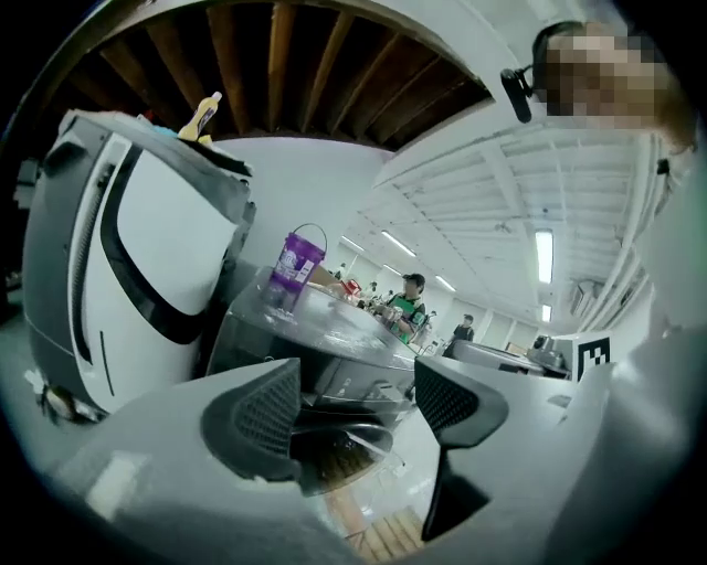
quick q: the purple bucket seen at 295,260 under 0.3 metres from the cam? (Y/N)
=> N.
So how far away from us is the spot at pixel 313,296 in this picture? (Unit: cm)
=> 60.8 centimetres.
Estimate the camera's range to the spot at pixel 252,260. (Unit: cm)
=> 144.1 centimetres.
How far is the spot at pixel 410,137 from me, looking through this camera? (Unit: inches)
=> 55.4 inches.
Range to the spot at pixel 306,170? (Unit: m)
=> 1.396 metres.
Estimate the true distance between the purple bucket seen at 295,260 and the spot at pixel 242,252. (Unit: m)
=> 1.205 metres.
